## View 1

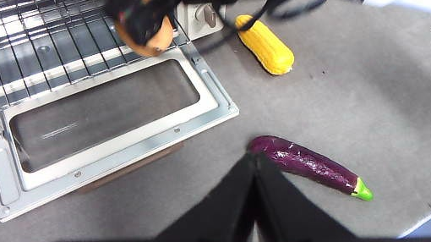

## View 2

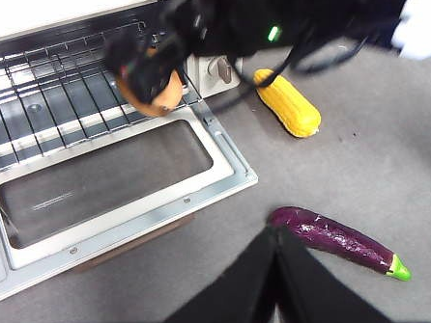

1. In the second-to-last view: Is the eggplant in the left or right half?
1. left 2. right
2. right
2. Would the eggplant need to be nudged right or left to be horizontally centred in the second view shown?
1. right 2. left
2. left
